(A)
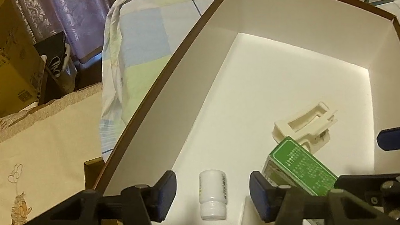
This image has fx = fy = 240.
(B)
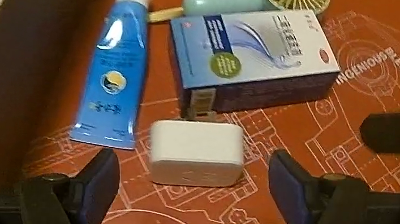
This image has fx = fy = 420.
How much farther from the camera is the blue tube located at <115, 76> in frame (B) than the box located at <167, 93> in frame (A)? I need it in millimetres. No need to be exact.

113mm

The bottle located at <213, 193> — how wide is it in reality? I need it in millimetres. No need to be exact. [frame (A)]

28mm

